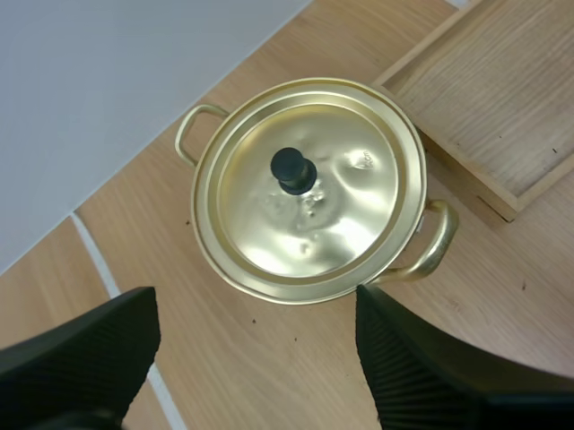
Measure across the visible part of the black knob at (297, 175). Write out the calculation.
Real size: about 3.4 cm
Endpoints: (275, 153), (311, 189)
Size in the image = sqrt((311 - 275)^2 + (189 - 153)^2) = 51 px
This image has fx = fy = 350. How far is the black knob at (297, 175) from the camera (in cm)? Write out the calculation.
Depth = focal length * real size / size in the image = 350 * 3.4 / 51 = 23.3 cm
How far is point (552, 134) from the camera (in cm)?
26.6
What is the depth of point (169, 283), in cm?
33.7
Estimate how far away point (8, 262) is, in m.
0.40
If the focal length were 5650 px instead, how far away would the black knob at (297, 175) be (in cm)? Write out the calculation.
Depth = focal length * real size / size in the image = 5650 * 3.4 / 51 = 376.7 cm
